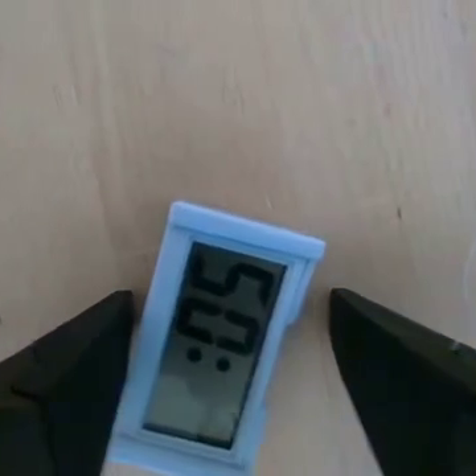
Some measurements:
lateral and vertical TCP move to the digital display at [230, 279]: 0.3 cm left and 1.4 cm up
